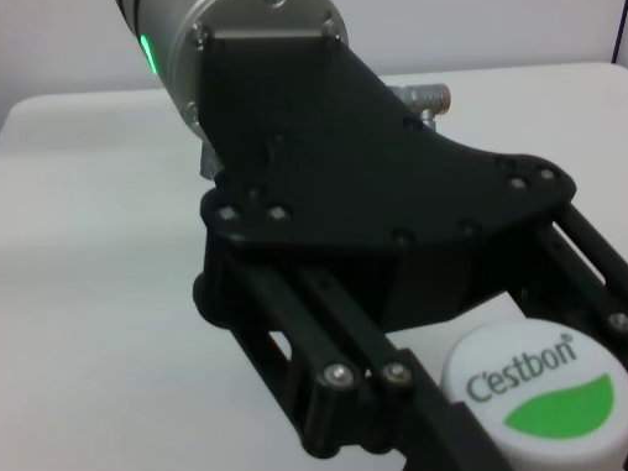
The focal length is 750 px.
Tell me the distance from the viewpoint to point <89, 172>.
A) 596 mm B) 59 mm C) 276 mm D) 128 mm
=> A
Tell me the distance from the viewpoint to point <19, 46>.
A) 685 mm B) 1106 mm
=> A
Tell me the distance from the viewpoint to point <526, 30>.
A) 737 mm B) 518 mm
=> A
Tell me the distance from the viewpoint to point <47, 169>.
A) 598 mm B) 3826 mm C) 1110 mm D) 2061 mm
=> A
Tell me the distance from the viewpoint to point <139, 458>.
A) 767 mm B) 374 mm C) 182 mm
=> B
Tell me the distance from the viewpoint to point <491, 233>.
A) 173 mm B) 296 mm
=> A
